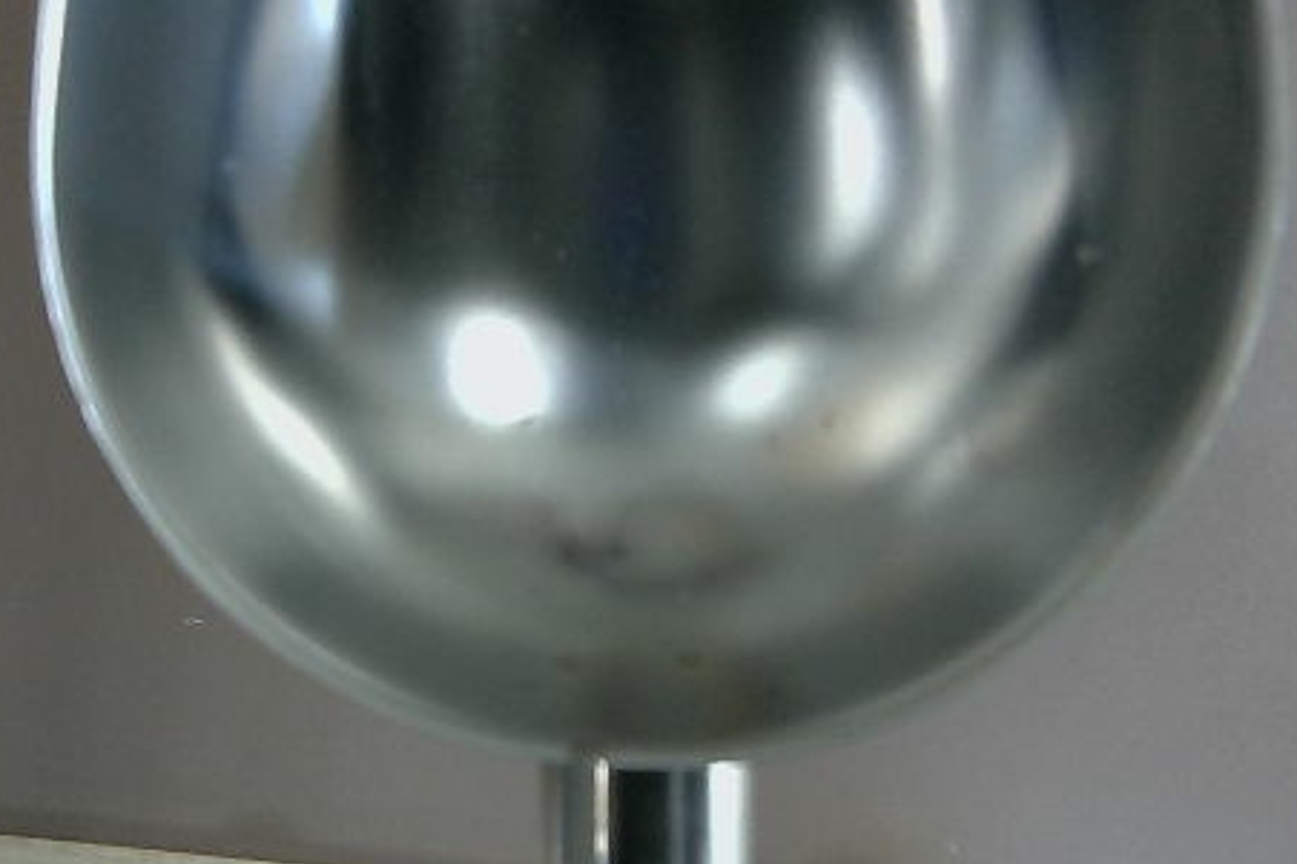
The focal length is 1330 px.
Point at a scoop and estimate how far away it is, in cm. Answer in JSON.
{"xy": [661, 210], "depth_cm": 11.2}
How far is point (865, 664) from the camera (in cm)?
11.1
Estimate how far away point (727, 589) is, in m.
0.106
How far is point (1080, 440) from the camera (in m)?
0.115
